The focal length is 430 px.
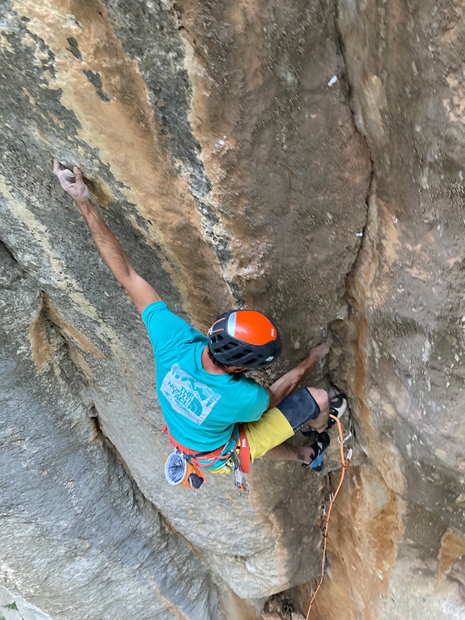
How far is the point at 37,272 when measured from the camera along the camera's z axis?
2295 mm

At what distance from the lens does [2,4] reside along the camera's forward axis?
128 centimetres

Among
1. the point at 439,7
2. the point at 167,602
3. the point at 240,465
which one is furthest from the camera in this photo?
the point at 167,602

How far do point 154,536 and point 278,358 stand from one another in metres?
2.64

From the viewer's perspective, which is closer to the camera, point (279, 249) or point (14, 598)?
point (279, 249)

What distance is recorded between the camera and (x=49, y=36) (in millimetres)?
1318

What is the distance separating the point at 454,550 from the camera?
7.86 ft

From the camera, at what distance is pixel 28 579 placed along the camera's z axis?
11.4 feet

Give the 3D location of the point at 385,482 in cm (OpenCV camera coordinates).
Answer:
(90, 101, 251)

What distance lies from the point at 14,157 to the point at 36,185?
0.42 feet

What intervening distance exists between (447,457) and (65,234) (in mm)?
1924

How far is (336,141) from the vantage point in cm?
157

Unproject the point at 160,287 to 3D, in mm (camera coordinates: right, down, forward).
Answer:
(-349, -109, 2064)

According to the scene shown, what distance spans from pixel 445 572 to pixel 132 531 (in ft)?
7.95

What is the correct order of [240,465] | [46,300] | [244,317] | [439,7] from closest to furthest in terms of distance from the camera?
[439,7], [244,317], [240,465], [46,300]

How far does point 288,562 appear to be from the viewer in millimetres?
3365

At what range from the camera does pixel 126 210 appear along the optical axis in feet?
5.66

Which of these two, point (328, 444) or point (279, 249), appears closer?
point (279, 249)

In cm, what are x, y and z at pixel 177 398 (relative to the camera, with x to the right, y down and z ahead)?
(-24, 39, 187)

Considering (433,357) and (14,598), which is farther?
(14,598)

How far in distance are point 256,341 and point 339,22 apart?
43.6 inches

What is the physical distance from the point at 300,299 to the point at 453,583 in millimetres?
1950

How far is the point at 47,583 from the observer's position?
352 centimetres
